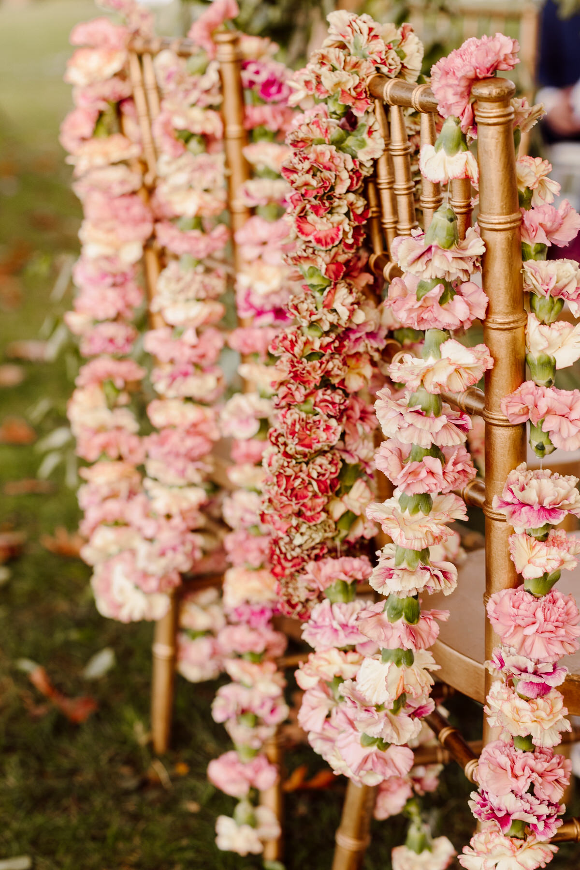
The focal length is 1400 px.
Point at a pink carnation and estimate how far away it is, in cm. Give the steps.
Pixel: (470, 72)
Opposite edges: (438, 109), (504, 36)
Size in the image = √((504 − 438)² + (109 − 36)²) = 98 px
Physical size ≈ 6.6 cm
Depth = focal length × physical size ÷ size in the image = 1400 × 6.6 ÷ 98 = 94.3 cm
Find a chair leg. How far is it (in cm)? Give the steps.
Pixel: (164, 676)
Opposite edges: (158, 752), (172, 594)
Size in the image = √((172 − 158)² + (752 − 594)²) = 159 px
Physical size ≈ 17.5 cm
Depth = focal length × physical size ÷ size in the image = 1400 × 17.5 ÷ 159 = 154.1 cm
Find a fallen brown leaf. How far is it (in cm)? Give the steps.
Pixel: (61, 700)
Opposite edges: (29, 674), (90, 715)
Size in the image = √((90 − 29)² + (715 − 674)²) = 73 px
Physical size ≈ 8.6 cm
Depth = focal length × physical size ÷ size in the image = 1400 × 8.6 ÷ 73 = 164.9 cm
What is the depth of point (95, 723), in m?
1.60
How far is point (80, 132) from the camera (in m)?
1.40
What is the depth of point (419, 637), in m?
1.04
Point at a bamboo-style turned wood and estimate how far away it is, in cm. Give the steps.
Pixel: (497, 324)
Opposite edges: (492, 736), (497, 78)
Size in the image = √((497 − 492)² + (736 − 78)²) = 658 px
Physical size ≈ 45.4 cm
Depth = focal length × physical size ÷ size in the image = 1400 × 45.4 ÷ 658 = 96.6 cm
